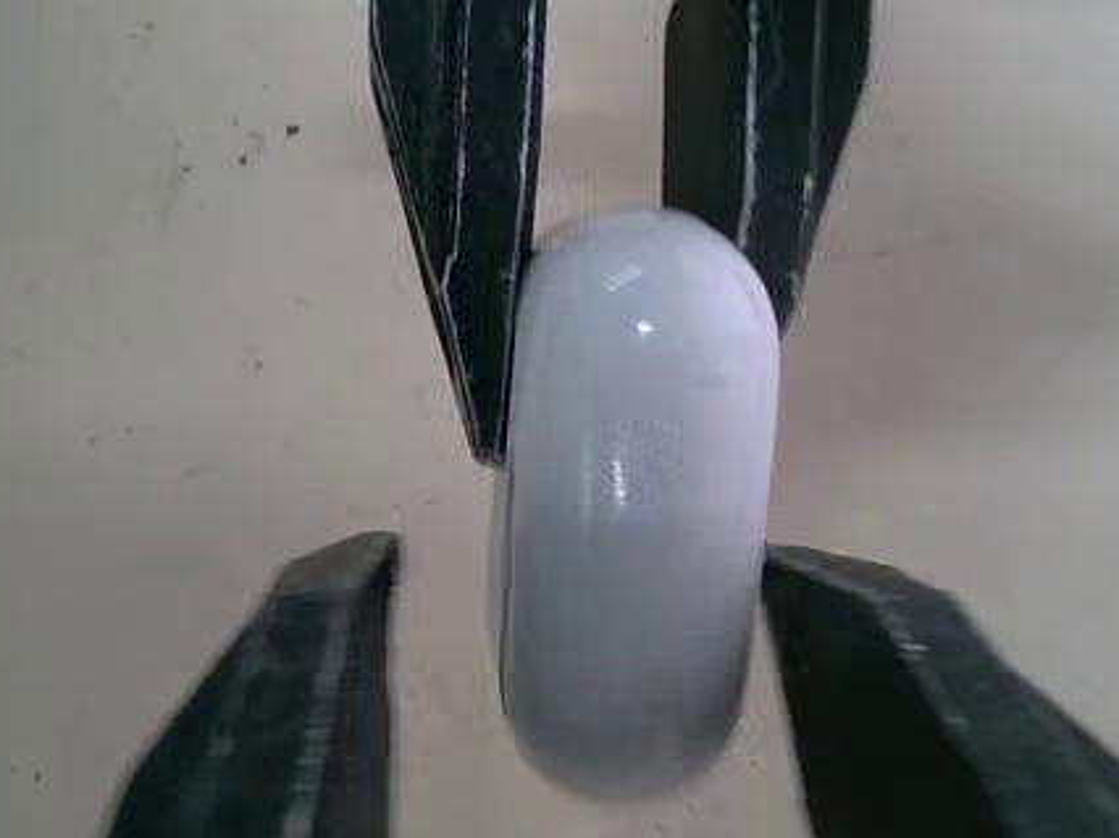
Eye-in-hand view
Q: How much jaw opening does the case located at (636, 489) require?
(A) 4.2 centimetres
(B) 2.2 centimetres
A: B
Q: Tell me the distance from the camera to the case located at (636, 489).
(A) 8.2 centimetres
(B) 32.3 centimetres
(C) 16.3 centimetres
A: A
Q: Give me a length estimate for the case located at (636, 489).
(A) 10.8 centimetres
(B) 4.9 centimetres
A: B
